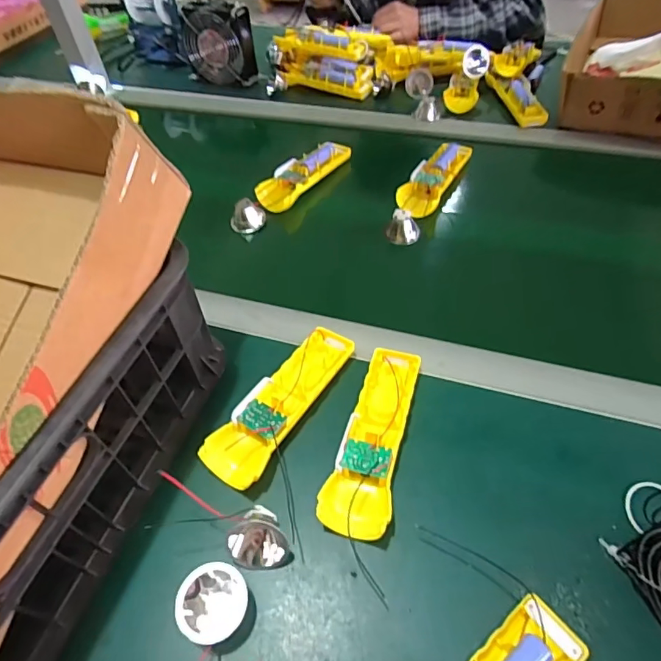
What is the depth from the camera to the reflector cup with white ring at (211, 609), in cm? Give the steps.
Opposite edges: (212, 561), (212, 646)
Physical size across the line of sight ≈ 5.6 cm
Size in pixels = 646 - 561 = 85 px
Focal length ≈ 480 px
Depth = focal length × physical size / size in pixels = 480 × 5.6 / 85 = 31.6 cm
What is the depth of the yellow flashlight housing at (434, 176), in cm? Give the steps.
Opposite edges: (457, 143), (409, 214)
Physical size across the line of sight ≈ 11.3 cm
Size in pixels = √((457 - 409)² + (214 - 143)²) = 86 px
Depth = focal length × physical size / size in pixels = 480 × 11.3 / 86 = 63.1 cm
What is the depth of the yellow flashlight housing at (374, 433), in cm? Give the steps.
Opposite edges: (386, 348), (349, 538)
Physical size across the line of sight ≈ 15.7 cm
Size in pixels = √((386 - 349)² + (538 - 348)²) = 194 px
Depth = focal length × physical size / size in pixels = 480 × 15.7 / 194 = 38.8 cm
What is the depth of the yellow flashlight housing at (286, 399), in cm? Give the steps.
Opposite edges: (330, 330), (219, 479)
Physical size across the line of sight ≈ 16.2 cm
Size in pixels = √((330 - 219)² + (479 - 330)²) = 186 px
Depth = focal length × physical size / size in pixels = 480 × 16.2 / 186 = 41.8 cm
